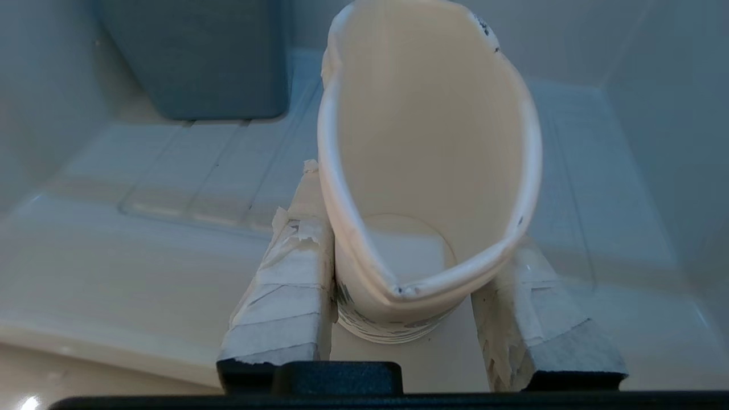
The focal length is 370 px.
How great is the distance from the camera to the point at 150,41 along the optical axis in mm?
293
